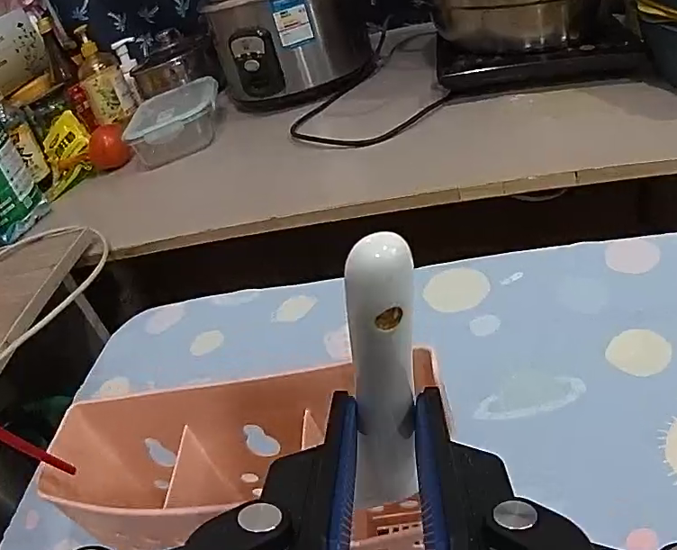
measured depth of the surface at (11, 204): 75.4 centimeters
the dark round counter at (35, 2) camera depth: Dark round counter not visible
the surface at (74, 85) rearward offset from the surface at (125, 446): 66.5 centimeters
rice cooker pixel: (285, 19)
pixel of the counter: (474, 181)
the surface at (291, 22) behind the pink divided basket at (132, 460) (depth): 46.4 centimeters
